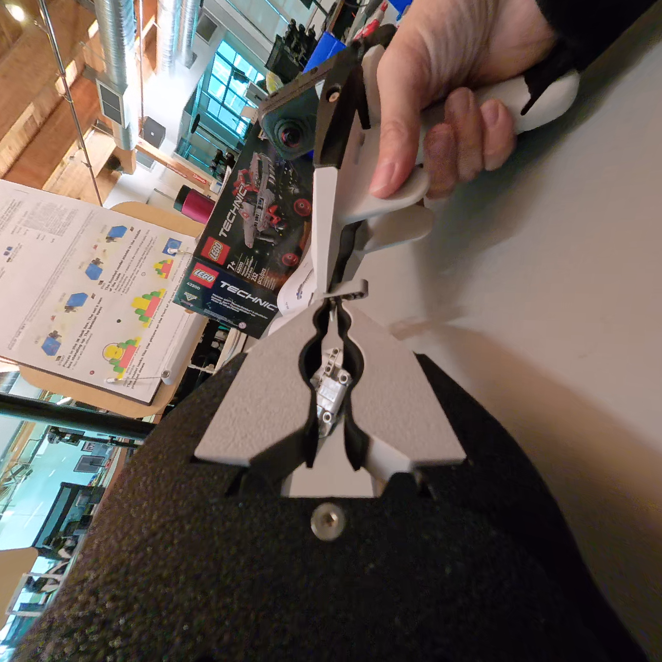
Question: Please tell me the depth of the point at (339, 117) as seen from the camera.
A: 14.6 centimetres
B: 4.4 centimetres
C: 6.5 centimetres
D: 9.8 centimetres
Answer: A: 14.6 centimetres

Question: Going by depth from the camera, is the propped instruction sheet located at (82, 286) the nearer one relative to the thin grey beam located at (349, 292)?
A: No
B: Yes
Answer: A: No

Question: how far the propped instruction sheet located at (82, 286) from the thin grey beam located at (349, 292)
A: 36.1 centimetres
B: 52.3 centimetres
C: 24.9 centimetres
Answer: B: 52.3 centimetres

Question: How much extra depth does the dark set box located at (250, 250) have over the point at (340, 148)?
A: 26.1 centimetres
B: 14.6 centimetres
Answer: A: 26.1 centimetres

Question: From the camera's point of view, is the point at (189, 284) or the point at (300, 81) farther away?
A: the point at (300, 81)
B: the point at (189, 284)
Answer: B: the point at (189, 284)

